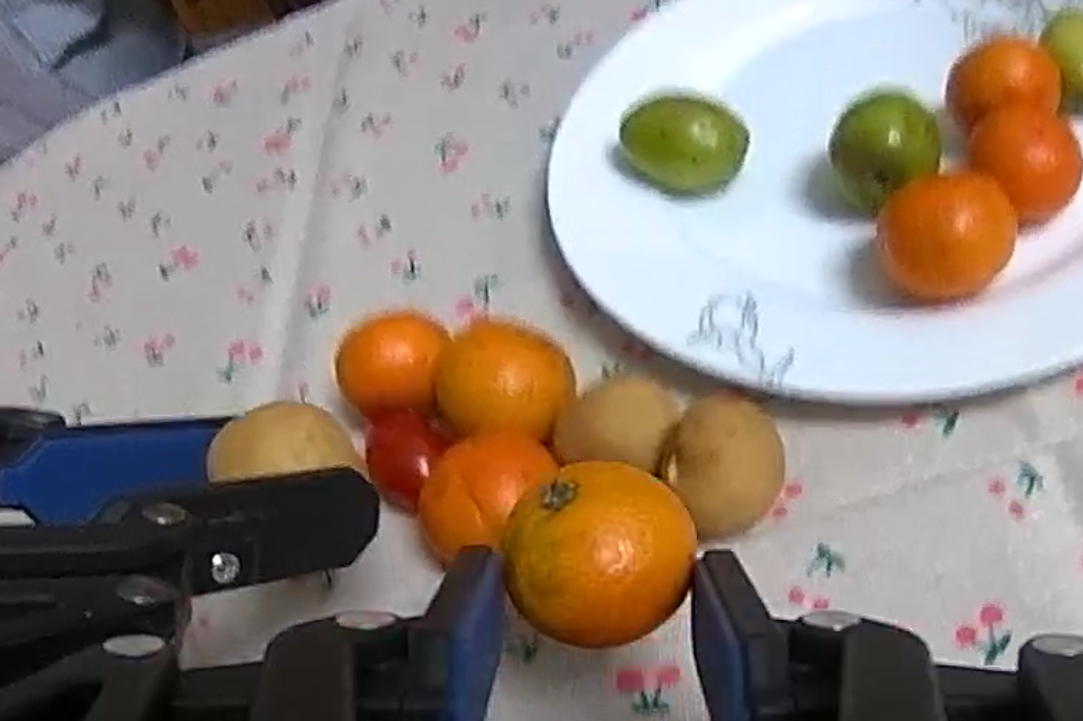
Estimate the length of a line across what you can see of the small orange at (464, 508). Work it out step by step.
Physical span: about 3.3 cm
Edge pixels: (431, 551), (521, 435)
Span in pixels = sqrt((521 - 431)^2 + (551 - 435)^2) = 147 px
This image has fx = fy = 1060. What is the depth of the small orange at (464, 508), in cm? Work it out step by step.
Distance = focal length * physical span / span in pixels = 1060 * 3.3 / 147 = 23.8 cm
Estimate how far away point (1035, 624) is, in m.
0.188
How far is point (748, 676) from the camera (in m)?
0.103
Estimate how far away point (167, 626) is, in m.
0.122
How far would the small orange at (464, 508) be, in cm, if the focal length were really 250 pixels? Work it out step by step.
Distance = focal length * physical span / span in pixels = 250 * 3.3 / 147 = 5.6 cm
